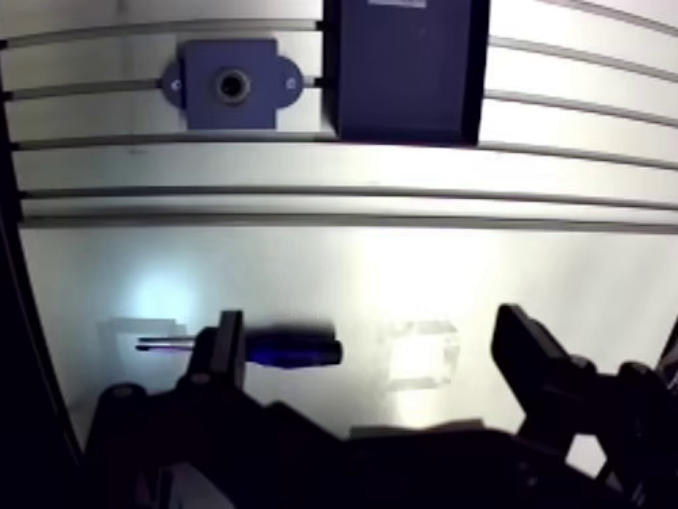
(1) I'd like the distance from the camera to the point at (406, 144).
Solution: 43.6 centimeters, roughly.
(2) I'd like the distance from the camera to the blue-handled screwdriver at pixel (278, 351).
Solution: 51.0 centimeters, roughly.
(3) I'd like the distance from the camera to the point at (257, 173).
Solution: 45.9 centimeters, roughly.
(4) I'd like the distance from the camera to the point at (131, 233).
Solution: 45.6 centimeters, roughly.
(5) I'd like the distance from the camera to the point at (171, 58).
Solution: 40.0 centimeters, roughly.
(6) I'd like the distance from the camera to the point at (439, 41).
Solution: 41.6 centimeters, roughly.
